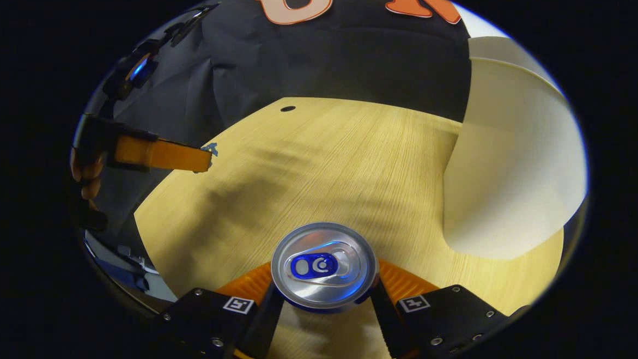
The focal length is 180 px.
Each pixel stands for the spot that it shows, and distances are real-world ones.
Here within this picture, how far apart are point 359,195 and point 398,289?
20.6 cm

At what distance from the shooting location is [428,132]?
40.2 centimetres

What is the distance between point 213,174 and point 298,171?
0.216 metres

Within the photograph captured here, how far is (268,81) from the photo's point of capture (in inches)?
26.41

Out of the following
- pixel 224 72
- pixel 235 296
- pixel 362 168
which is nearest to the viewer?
pixel 235 296

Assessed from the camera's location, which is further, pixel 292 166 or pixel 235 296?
pixel 292 166

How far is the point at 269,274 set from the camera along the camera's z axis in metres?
0.108

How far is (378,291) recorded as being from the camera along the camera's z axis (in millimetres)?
87

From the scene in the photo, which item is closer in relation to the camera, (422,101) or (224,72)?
(422,101)

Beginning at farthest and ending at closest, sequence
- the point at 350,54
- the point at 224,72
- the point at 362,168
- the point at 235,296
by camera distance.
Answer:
the point at 224,72 > the point at 350,54 > the point at 362,168 > the point at 235,296

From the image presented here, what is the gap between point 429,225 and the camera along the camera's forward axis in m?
0.221

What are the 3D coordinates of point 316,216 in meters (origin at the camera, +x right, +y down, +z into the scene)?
(-0.004, 0.064, 0.259)

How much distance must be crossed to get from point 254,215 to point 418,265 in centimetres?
26.7

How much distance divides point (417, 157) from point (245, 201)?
0.366 metres

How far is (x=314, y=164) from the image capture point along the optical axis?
1.141ft

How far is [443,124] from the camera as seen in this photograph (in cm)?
43.8

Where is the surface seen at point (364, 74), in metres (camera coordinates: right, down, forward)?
(0.152, -0.414, 0.487)

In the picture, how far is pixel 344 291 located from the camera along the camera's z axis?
9.0 cm

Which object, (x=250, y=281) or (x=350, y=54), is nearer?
(x=250, y=281)

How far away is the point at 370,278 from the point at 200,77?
1.048 meters

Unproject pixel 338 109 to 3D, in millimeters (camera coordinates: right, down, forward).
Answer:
(63, -269, 541)

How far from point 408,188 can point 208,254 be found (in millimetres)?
368

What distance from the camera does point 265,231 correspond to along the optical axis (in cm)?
24.9
